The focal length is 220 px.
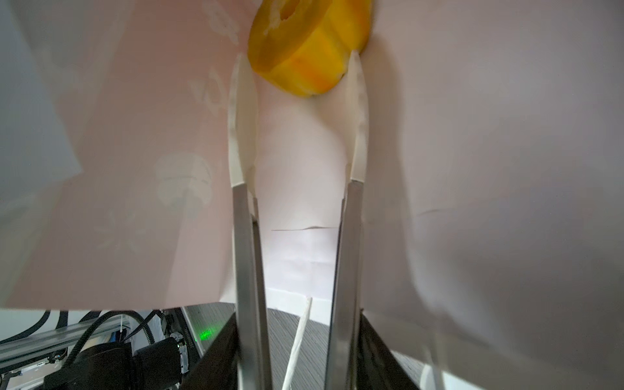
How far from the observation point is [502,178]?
7.9cm

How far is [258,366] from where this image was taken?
69 millimetres

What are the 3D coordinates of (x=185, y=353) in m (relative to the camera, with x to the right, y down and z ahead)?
(-0.177, 0.229, 0.343)

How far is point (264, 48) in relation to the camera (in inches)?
5.26

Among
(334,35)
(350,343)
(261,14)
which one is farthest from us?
(261,14)

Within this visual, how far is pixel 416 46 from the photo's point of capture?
10.8 cm

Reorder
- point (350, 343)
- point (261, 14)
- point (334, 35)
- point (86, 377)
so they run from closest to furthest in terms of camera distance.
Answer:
point (350, 343), point (334, 35), point (261, 14), point (86, 377)

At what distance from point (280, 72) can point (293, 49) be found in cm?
1.4

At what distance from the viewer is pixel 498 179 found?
80 mm

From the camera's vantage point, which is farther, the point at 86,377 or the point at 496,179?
the point at 86,377

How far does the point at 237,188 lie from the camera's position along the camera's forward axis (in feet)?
0.328

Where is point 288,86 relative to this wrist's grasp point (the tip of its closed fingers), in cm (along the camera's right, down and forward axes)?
(-0.5, -11.7, 4.4)

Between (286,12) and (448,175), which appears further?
(286,12)

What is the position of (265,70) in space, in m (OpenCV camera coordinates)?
(-0.020, -0.072, 0.133)

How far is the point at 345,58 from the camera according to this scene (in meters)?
0.126

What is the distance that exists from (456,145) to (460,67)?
0.031 metres

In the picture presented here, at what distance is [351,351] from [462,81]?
0.106 metres

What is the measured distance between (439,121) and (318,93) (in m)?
0.076

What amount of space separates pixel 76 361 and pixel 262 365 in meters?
0.343

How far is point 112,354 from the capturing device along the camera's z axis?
10.81 inches

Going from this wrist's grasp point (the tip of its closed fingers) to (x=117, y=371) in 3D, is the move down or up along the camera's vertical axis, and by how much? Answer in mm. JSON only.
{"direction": "down", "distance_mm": 153}

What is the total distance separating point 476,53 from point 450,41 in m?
0.013

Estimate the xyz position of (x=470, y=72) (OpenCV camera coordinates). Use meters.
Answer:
(0.070, -0.047, 0.088)

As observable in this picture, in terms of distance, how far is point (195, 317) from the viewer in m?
0.347

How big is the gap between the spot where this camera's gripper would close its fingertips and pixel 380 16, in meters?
0.162

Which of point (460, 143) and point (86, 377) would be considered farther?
point (86, 377)

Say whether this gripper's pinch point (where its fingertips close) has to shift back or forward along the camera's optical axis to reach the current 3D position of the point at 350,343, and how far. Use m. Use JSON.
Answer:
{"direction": "back", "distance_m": 0.022}
